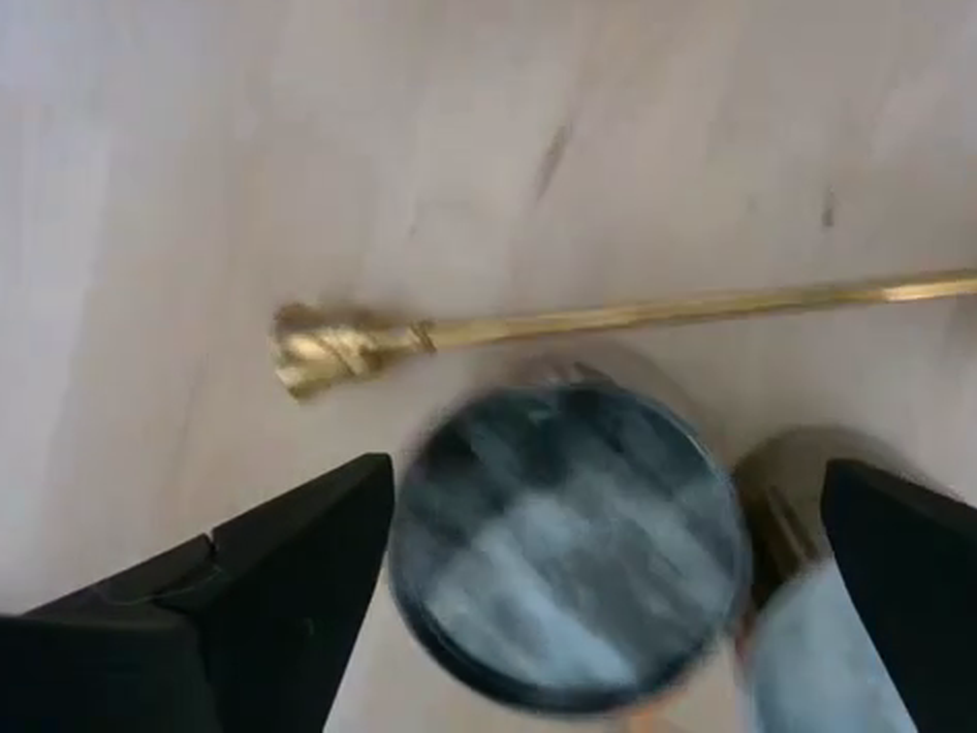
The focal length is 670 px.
Let's figure out how wide the round silver tin at <569, 546> is. Roughly is fine. Answer: roughly 8 centimetres
